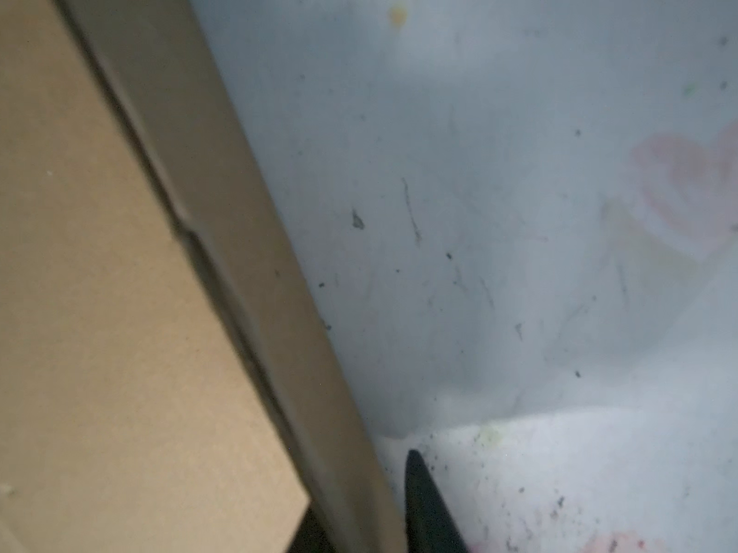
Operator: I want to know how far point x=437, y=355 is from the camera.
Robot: 3.8 inches
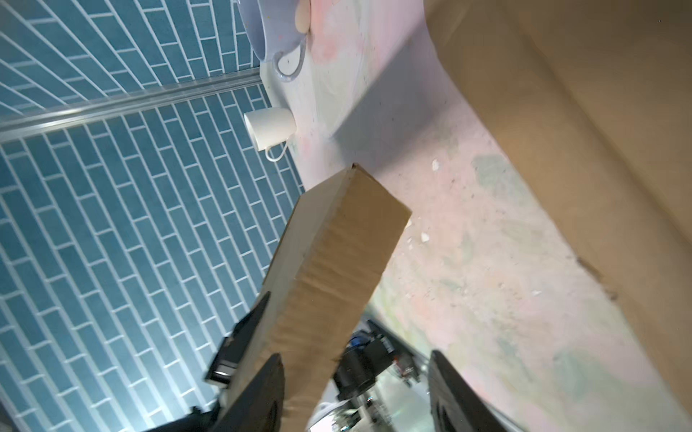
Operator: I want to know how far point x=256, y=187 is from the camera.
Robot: 30.6 inches
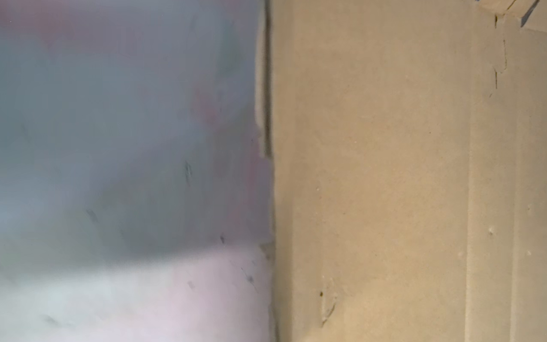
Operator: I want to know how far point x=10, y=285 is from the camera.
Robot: 5.1 inches
